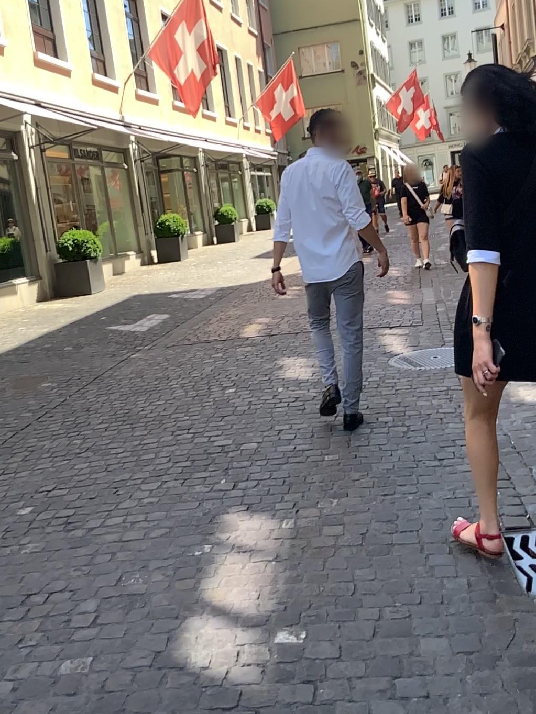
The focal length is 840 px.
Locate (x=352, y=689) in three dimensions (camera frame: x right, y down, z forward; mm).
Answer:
(228, 891, 2300)

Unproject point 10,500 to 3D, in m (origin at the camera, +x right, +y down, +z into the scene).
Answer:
(-1.30, 0.72, 4.34)

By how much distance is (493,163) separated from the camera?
242cm

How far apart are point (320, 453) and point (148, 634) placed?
1774mm

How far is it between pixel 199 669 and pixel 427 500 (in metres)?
1.46

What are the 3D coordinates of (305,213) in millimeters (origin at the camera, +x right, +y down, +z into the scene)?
(200, -764, 4439)

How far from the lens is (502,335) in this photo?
2.53 metres

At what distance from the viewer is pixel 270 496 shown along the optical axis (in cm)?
382

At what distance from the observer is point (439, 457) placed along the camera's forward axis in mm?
4143

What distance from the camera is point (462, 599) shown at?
275 cm

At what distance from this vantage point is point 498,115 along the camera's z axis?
246 cm

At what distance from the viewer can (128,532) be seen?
3.63 m

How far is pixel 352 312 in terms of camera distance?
4.53 m

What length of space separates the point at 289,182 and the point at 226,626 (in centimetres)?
257

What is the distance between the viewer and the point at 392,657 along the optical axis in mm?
2428
